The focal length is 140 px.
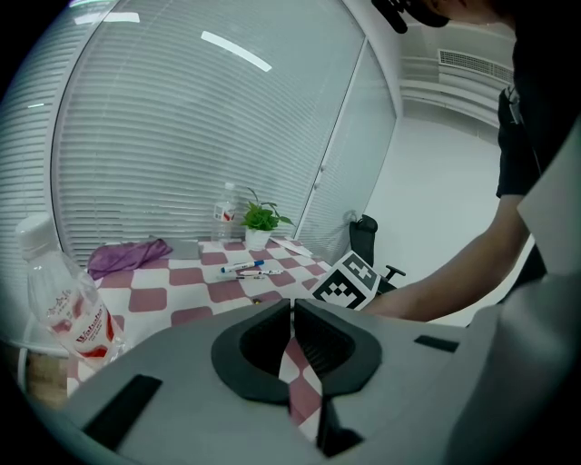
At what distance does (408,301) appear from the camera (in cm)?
14.3

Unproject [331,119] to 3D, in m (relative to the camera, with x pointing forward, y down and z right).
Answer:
(0.635, -0.642, 0.228)

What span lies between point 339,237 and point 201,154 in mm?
1372

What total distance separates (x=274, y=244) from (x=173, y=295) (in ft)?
1.500

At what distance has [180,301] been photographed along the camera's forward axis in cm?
22.6

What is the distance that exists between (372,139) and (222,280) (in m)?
1.522

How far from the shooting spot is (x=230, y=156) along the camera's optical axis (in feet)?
1.436

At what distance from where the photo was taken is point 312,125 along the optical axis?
0.588 meters

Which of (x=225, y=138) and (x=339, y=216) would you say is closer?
(x=225, y=138)

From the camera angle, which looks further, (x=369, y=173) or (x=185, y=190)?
(x=369, y=173)

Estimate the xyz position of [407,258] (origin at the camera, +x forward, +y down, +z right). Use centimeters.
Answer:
(128.6, 30.5, 132.5)

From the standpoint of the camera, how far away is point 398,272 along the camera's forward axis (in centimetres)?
126.3

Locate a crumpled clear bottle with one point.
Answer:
[64, 300]

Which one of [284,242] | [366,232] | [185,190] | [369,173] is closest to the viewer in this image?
[185,190]

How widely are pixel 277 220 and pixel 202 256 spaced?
30.5 centimetres

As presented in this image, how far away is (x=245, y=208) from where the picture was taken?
1.885 feet

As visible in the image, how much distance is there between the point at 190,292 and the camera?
0.841 feet

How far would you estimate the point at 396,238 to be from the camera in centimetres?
136.4
